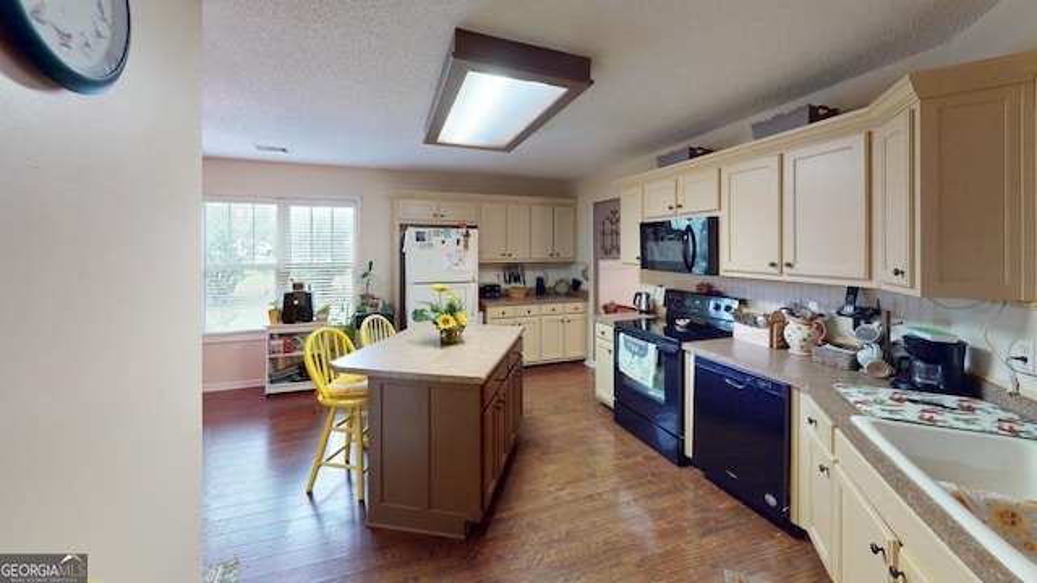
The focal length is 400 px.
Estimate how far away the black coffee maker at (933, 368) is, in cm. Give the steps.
Edge pixels: (892, 377), (975, 386)
Actual span: about 36.1 cm
Apparent span = sqrt((975 - 892)^2 + (386 - 377)^2) = 83 px
Distance from the camera = focal length * actual span / apparent span = 400 * 36.1 / 83 = 174.0 cm
